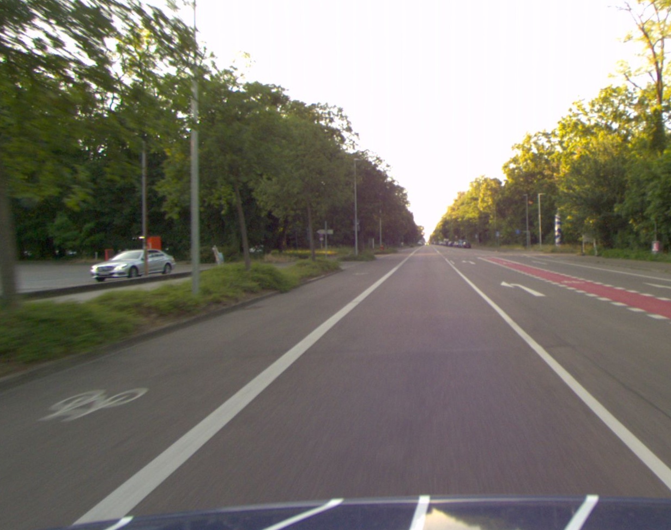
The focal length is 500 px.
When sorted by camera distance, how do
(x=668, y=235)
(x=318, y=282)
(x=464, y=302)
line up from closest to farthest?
1. (x=464, y=302)
2. (x=318, y=282)
3. (x=668, y=235)

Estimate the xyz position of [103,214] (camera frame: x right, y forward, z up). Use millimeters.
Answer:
(-20662, 50815, 4752)

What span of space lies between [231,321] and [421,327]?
15.9 ft

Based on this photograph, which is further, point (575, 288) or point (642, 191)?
point (642, 191)

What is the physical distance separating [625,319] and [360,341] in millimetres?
5453

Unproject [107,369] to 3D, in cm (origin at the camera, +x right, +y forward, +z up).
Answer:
(-312, 787, -148)

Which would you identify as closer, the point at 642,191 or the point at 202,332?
the point at 202,332

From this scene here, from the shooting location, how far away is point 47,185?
1086cm

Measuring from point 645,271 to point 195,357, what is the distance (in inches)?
956

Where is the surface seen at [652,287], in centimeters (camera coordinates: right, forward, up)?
(1096, 1540, -79)

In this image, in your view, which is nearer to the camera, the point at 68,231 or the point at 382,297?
the point at 382,297

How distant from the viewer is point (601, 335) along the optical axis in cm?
759

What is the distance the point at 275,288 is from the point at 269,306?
2.73 m

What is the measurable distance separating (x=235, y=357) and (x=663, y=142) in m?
38.9

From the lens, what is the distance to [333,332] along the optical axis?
31.2 feet

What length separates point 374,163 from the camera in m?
45.3

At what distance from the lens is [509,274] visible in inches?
871

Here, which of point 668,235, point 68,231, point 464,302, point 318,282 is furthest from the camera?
point 68,231

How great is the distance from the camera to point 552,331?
26.4ft

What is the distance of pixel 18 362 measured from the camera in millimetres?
7352

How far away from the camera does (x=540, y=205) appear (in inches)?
2551

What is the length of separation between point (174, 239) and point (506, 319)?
138 feet

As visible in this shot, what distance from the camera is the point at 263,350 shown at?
8.38 metres
